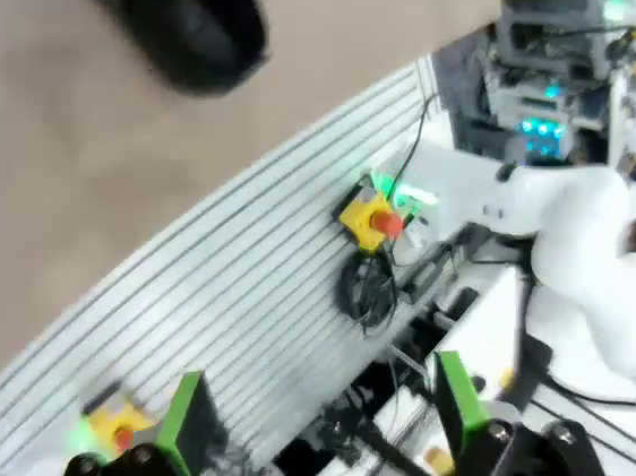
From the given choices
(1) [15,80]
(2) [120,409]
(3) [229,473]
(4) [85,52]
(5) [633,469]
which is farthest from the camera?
(5) [633,469]

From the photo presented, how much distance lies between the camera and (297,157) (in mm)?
593

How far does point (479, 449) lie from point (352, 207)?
0.58 metres

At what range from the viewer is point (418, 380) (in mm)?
854

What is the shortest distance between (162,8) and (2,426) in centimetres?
55.0

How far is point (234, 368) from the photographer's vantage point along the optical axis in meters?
0.64

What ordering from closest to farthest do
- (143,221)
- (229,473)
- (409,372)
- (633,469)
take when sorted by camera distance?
(143,221) < (229,473) < (409,372) < (633,469)

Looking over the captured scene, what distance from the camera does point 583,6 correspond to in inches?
67.75

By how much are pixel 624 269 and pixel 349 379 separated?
0.60 metres

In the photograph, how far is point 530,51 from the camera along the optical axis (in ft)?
6.85

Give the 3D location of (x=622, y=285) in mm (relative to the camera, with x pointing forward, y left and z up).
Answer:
(454, -421, -60)

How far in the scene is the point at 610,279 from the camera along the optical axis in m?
0.46

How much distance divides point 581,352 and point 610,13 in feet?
5.64

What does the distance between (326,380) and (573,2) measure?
94.16 inches

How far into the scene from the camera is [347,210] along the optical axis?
0.65m

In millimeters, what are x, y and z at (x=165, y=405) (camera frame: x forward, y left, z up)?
(569, 236, -257)

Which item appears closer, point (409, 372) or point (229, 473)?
point (229, 473)

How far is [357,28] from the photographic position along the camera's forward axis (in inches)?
16.58

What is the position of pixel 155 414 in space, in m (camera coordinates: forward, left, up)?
(0.563, 0.253, -0.272)

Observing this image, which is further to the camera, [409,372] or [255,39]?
[409,372]

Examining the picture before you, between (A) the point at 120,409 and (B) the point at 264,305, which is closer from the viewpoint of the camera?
(A) the point at 120,409

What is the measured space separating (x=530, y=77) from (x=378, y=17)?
2.36 metres

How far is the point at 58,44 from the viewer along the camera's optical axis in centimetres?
24.2
